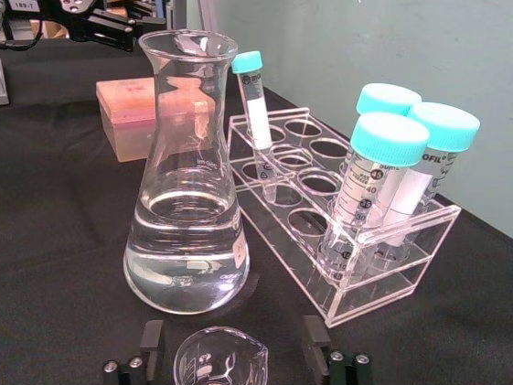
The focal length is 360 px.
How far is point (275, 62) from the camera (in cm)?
108.9
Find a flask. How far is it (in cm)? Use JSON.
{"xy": [186, 214], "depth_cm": 19.5}
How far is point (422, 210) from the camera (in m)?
0.21
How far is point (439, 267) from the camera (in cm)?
27.6
